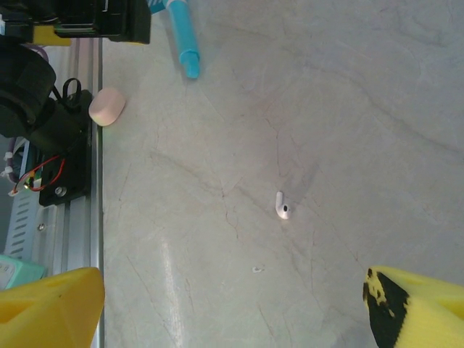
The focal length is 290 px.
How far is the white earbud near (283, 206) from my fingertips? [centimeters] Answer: approx 19.9 cm
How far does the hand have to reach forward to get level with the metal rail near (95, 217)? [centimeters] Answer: Still 22.1 cm.
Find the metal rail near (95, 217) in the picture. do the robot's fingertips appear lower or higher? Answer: In the picture, the robot's fingertips appear lower than the metal rail near (95, 217).
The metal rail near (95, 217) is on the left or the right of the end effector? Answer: Pretty sure it's left.
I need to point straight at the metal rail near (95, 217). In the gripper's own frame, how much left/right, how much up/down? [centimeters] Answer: In the gripper's own frame, pointing the fingers straight at the metal rail near (95, 217) calls for a shift of 16.7 cm to the left and 12.9 cm down.
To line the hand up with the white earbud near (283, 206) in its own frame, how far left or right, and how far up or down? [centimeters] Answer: Shift 5.2 cm to the right and 8.2 cm down.
